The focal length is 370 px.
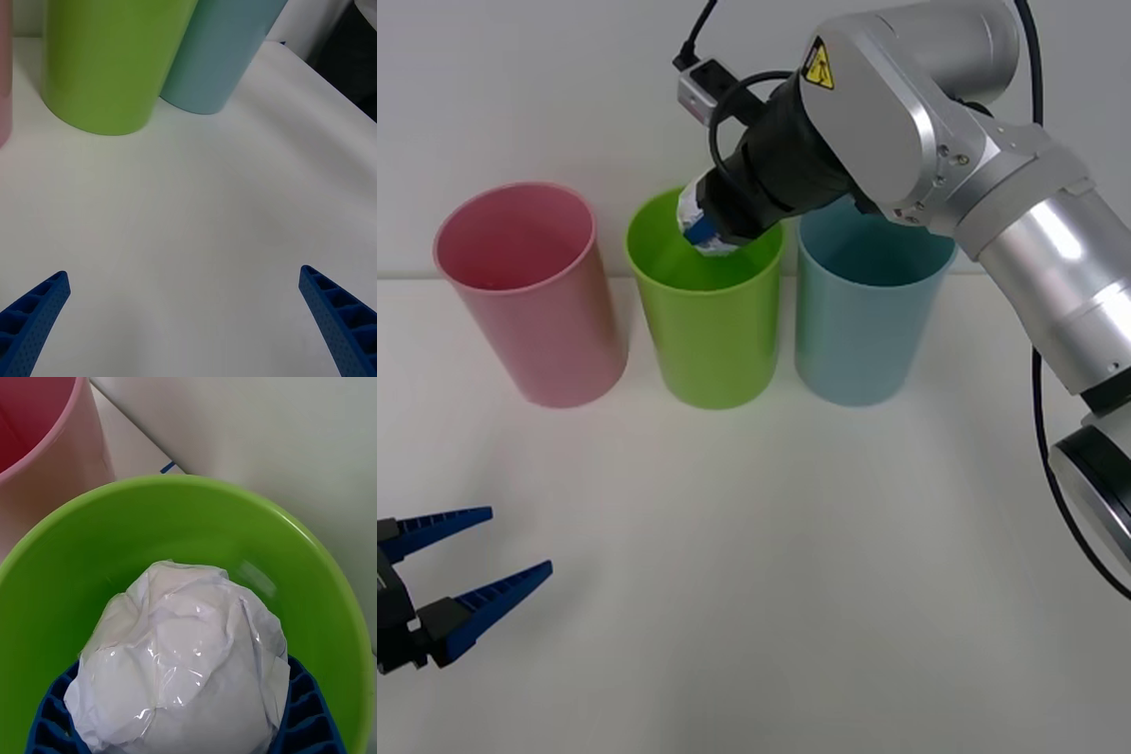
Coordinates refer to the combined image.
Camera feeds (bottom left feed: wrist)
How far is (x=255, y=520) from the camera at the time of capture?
18.6 cm

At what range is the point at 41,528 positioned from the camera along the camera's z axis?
16.8 centimetres

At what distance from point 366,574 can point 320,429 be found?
0.128 metres

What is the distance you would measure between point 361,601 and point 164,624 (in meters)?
0.280

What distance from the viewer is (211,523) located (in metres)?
0.204

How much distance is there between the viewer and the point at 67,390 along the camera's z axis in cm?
27.0

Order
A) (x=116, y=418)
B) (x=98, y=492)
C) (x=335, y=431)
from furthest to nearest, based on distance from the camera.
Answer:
(x=116, y=418) > (x=335, y=431) > (x=98, y=492)

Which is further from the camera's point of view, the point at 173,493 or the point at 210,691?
the point at 173,493

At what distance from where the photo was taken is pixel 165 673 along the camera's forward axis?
3.70 inches

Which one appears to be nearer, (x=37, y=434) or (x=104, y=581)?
(x=104, y=581)

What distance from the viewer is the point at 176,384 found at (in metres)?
0.324

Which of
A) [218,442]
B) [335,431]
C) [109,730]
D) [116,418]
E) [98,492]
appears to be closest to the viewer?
[109,730]

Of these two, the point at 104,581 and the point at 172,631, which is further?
the point at 104,581

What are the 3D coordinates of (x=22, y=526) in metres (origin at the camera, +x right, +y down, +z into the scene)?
(-0.098, -0.023, 0.218)

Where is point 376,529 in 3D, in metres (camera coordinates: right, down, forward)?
(0.130, -0.025, 0.257)

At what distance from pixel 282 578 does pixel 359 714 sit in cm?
7.8

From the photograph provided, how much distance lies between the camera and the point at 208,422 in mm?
326

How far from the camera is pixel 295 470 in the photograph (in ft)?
0.919

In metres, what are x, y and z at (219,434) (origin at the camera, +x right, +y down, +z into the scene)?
(0.027, -0.116, 0.326)

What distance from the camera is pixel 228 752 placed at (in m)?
0.093

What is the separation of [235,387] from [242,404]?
0.014m

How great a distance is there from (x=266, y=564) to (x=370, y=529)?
0.337 ft

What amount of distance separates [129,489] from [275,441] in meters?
0.147
